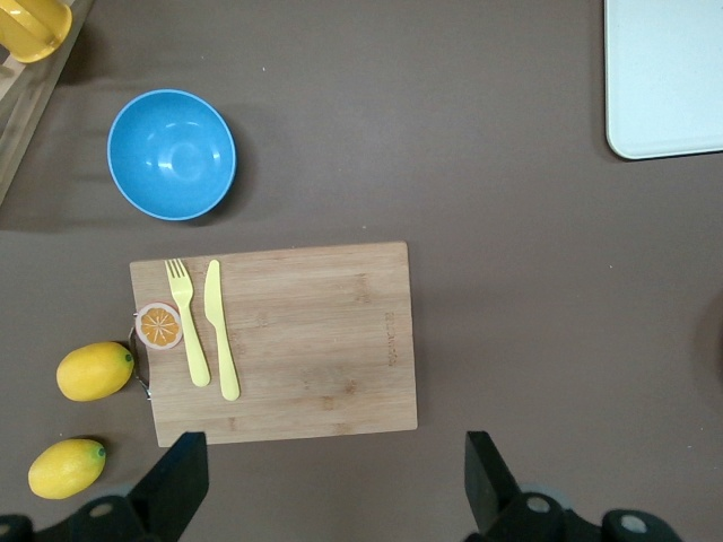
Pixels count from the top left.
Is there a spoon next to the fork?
No, there is a knife next to the fork, not a spoon.
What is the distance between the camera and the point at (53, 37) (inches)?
16.6 inches
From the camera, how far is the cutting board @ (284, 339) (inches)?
20.9 inches
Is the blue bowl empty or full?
Empty
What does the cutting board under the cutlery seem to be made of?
It seems to be made of wood.
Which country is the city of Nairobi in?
Nairobi is in Kenya.
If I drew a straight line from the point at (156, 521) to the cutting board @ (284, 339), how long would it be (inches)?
16.5 inches
